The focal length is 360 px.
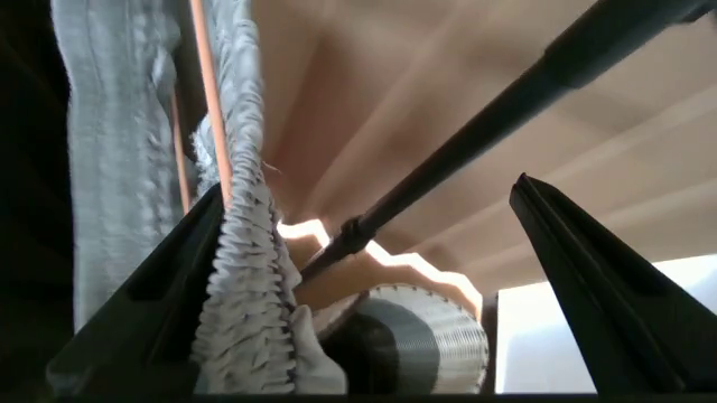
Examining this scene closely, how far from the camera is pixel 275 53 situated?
579mm

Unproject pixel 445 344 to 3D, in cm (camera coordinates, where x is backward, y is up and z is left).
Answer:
(-89.0, -35.3, -22.5)

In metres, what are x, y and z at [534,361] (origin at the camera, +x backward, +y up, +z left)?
(-1.081, -0.482, -0.544)

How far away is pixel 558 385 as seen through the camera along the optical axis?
981mm

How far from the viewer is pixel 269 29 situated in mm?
536

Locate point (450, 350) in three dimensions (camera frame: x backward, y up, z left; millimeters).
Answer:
(-879, -365, -236)

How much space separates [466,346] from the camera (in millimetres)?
843

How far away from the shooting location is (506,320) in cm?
122.7

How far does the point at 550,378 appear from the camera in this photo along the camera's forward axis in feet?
3.337

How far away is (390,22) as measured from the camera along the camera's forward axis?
1.618 feet

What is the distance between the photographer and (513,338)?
117.8cm

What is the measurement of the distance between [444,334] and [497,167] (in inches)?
16.58

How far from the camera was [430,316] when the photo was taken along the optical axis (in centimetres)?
86.8
